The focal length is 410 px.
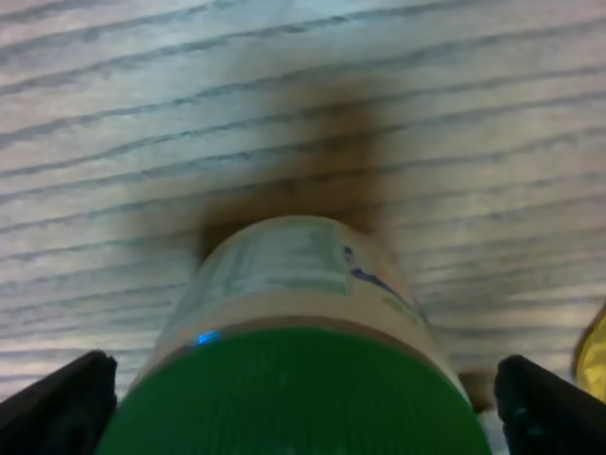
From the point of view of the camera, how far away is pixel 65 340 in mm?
133

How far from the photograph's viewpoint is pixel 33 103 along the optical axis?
0.110 m

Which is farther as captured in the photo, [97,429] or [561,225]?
[561,225]

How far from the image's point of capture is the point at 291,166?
11.6cm

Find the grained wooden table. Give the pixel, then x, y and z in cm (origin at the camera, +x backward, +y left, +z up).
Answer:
(67, 114), at (-11.1, 6.3, 3.0)

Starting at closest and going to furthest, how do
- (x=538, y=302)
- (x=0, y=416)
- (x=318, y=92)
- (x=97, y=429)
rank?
(x=0, y=416) → (x=97, y=429) → (x=318, y=92) → (x=538, y=302)

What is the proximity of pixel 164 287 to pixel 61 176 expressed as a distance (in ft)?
0.140

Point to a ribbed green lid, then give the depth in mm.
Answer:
[294, 378], 56 mm

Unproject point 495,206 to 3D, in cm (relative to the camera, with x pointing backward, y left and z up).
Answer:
(-12.0, -5.7, 0.6)

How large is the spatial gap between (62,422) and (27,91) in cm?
8.4

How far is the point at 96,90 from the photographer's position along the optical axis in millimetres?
109

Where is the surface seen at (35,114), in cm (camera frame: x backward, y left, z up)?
(-11.1, 7.1, 3.0)

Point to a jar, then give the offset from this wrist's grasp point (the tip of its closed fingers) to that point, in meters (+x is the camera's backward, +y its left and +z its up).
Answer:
(294, 273), offset (0.015, 0.005, 0.025)

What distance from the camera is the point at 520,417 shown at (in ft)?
0.271

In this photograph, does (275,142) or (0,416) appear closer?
(0,416)

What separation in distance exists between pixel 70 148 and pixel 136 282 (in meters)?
0.043

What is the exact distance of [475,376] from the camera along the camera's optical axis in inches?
5.44

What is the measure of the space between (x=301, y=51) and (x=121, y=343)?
0.105m

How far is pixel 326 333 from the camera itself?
63 millimetres

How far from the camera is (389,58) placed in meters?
0.107
